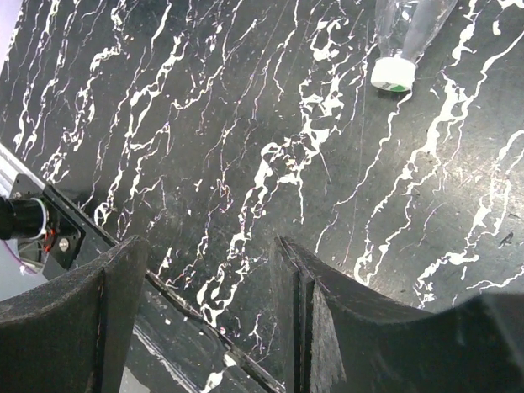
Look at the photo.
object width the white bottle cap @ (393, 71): 0.032 metres
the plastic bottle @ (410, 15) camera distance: 0.282 metres
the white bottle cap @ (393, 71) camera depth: 0.288 metres
